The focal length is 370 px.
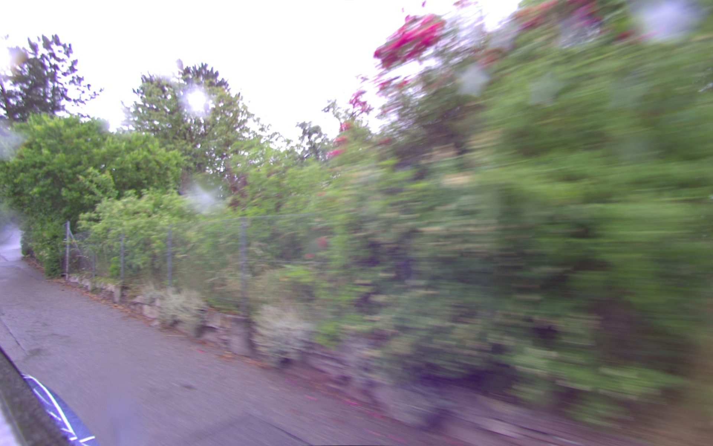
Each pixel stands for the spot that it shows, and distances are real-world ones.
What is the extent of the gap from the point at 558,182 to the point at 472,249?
653 millimetres

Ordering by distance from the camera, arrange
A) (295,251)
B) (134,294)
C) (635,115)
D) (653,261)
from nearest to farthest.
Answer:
(653,261) → (635,115) → (295,251) → (134,294)

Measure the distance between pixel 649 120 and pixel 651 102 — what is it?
0.23m

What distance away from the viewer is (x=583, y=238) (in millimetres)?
1824

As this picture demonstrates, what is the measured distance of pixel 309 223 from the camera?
505 cm

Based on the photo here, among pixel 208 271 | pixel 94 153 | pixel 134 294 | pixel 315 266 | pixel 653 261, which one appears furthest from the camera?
pixel 134 294

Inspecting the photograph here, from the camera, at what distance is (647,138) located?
1.99 m

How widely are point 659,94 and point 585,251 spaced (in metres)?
1.07

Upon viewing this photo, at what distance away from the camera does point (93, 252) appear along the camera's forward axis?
9407 millimetres

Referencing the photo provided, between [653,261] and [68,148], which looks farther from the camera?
[68,148]

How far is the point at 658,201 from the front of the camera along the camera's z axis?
170cm

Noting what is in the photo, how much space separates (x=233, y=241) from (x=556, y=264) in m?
5.24

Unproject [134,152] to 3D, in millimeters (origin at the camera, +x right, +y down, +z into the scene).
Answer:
(-7020, -2171, 12043)

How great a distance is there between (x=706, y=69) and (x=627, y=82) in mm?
339

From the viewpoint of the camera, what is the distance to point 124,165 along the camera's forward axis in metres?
10.9

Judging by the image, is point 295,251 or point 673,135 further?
point 295,251

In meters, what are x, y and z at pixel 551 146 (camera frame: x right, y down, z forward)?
(1.29, -0.47, 2.38)

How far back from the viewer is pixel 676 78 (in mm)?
2093

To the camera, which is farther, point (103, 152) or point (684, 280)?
point (103, 152)

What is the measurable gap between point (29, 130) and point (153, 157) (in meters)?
3.59

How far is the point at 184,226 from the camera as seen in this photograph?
6.85 m

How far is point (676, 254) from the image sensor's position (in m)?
1.56

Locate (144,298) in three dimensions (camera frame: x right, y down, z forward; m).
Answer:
(-6.54, 2.37, 11.75)
